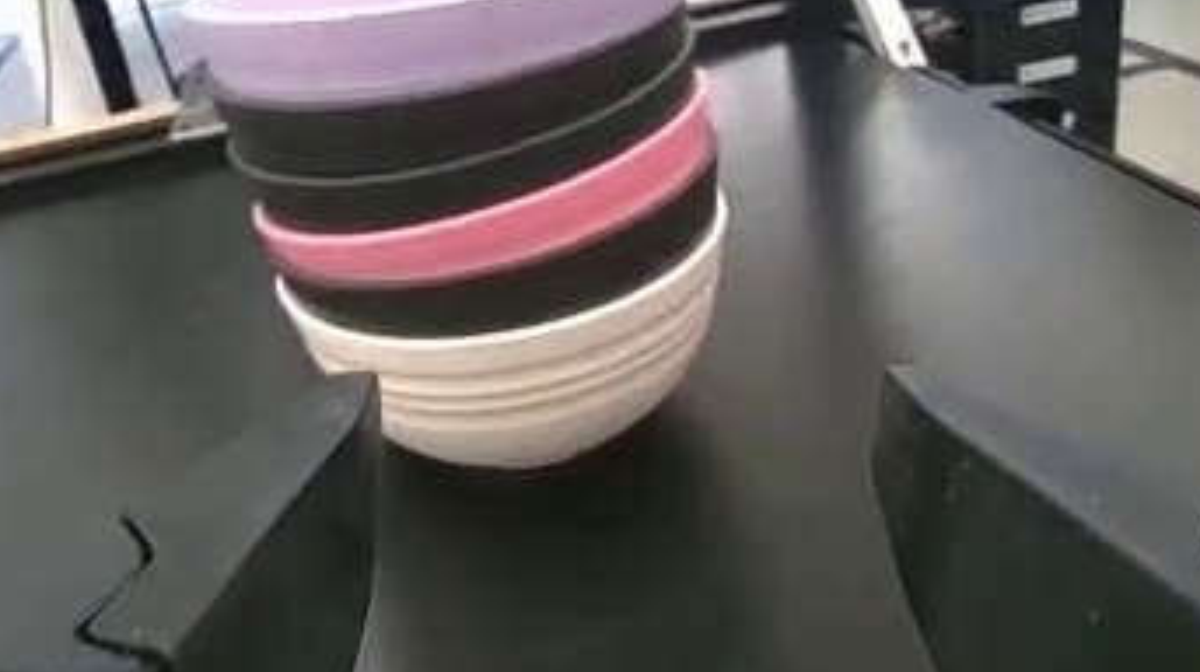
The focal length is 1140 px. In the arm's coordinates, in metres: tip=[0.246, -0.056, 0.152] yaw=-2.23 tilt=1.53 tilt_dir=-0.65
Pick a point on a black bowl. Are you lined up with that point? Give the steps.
Black bowl: at (407, 134)
Where the gripper would land if lowered vertically: below the picture
Error right in the picture: about -0.047 m
Error up in the picture: about 0.185 m
Picture right, in the arm's axes = (cos(yaw), sin(yaw)) = (cos(-2.23), sin(-2.23)) = (-0.612, -0.790)
Picture up, in the arm's axes = (-sin(yaw), cos(yaw)) = (0.790, -0.612)
Move = error right * picture right + error up * picture up = -0.047 * (-0.612, -0.790) + 0.185 * (0.790, -0.612) = (0.175, -0.076) m
New position = tip + move = (0.246, -0.056) + (0.175, -0.076) = (0.421, -0.132) m
Distance to move = sqrt(0.175^2 + (-0.076)^2) = 0.191 m
Lined up (within 0.02 m)? 0.191 >= 0.02, so no
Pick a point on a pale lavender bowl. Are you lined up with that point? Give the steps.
Pale lavender bowl: at (439, 12)
Where the gripper would land if lowered vertically: below the picture
Error right in the picture: about -0.032 m
Error up in the picture: about 0.184 m
Picture right, in the arm's axes = (cos(yaw), sin(yaw)) = (cos(-2.23), sin(-2.23)) = (-0.612, -0.790)
Picture up, in the arm's axes = (-sin(yaw), cos(yaw)) = (0.790, -0.612)
Move = error right * picture right + error up * picture up = -0.032 * (-0.612, -0.790) + 0.184 * (0.790, -0.612) = (0.165, -0.087) m
New position = tip + move = (0.246, -0.056) + (0.165, -0.087) = (0.411, -0.143) m
Distance to move = sqrt(0.165^2 + (-0.087)^2) = 0.187 m
Lined up (within 0.02 m)? 0.187 >= 0.02, so no
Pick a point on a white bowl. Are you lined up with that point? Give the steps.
White bowl: at (502, 400)
Where the gripper would land if lowered vertically: below the picture
Error right in the picture: about -0.037 m
Error up in the picture: about 0.189 m
Picture right, in the arm's axes = (cos(yaw), sin(yaw)) = (cos(-2.23), sin(-2.23)) = (-0.612, -0.790)
Picture up, in the arm's axes = (-sin(yaw), cos(yaw)) = (0.790, -0.612)
Move = error right * picture right + error up * picture up = -0.037 * (-0.612, -0.790) + 0.189 * (0.790, -0.612) = (0.172, -0.086) m
New position = tip + move = (0.246, -0.056) + (0.172, -0.086) = (0.418, -0.142) m
Distance to move = sqrt(0.172^2 + (-0.086)^2) = 0.192 m
Lined up (within 0.02 m)? 0.192 >= 0.02, so no
